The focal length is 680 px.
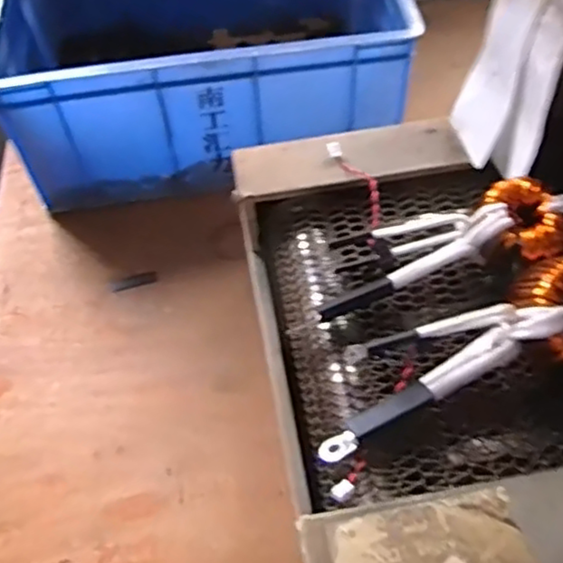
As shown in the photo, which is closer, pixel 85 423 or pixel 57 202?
pixel 85 423

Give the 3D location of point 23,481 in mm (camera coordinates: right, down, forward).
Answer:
(-272, 208, 728)

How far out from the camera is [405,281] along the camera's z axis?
0.591 metres

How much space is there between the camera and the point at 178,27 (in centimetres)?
113.5

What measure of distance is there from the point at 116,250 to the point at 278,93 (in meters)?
0.297

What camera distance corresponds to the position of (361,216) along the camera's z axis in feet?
2.183

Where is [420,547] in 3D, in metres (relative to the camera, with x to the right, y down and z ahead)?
(0.093, 0.176, 0.463)

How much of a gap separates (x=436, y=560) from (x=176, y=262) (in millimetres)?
530

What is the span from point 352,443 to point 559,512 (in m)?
0.149

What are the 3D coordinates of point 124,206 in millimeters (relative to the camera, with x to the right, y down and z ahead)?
(-222, -107, 952)

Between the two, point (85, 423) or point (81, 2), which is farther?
point (81, 2)

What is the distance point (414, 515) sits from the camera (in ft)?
1.564

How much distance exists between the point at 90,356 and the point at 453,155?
0.478 m

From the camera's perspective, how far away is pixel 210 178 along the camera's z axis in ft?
3.067

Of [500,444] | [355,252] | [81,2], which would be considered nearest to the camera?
[500,444]

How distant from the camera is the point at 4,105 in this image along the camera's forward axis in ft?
2.550

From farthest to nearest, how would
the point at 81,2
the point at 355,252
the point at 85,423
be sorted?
1. the point at 81,2
2. the point at 85,423
3. the point at 355,252

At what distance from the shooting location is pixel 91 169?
89.7 cm

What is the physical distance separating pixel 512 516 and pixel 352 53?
1.812 feet

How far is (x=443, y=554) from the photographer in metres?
0.460

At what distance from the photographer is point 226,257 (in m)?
0.883

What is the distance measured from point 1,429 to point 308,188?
433 millimetres

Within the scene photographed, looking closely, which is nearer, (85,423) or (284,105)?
(85,423)
